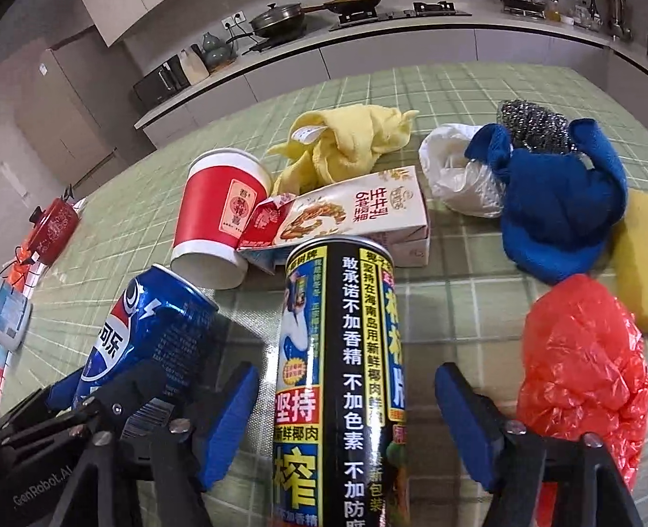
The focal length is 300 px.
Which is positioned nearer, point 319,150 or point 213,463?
point 213,463

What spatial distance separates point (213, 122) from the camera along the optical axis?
18.68 inches

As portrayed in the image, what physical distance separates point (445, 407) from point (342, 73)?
1579 mm

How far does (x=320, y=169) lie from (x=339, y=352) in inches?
5.36

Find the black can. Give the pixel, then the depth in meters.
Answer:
(343, 405), 0.090 meters

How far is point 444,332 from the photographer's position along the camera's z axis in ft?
0.448

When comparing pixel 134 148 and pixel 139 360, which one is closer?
pixel 139 360

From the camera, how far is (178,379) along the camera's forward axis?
14.6 cm

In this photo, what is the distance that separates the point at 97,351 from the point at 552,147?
0.330 meters

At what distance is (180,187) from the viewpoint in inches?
13.64

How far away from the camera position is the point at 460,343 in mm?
130

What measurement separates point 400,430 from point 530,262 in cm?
11.1

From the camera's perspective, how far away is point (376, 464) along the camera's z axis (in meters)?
0.078

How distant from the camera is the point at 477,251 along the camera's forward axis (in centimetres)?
15.6

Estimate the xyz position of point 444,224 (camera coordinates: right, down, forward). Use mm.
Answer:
(76, -26, 175)

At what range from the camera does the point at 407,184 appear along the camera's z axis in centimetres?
15.7

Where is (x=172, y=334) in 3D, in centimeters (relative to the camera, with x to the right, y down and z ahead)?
(-8.4, 3.7, 14.3)

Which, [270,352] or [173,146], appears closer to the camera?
[270,352]
